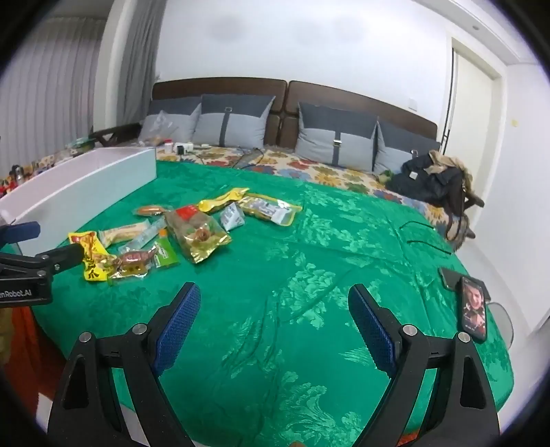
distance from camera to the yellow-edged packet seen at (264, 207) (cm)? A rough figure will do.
45

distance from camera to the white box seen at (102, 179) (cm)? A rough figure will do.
36

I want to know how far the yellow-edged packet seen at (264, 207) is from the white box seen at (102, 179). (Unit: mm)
390

